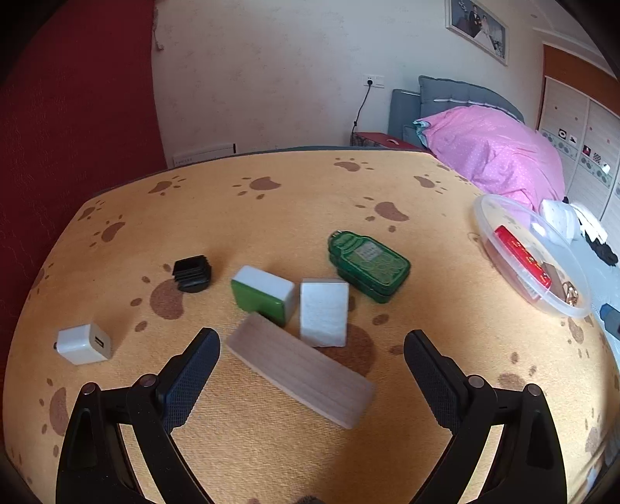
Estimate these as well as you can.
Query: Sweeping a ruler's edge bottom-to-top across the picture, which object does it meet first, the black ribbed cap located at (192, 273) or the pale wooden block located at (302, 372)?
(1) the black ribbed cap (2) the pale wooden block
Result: 2
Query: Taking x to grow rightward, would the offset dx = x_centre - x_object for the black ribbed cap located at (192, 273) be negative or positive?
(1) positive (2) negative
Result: 1
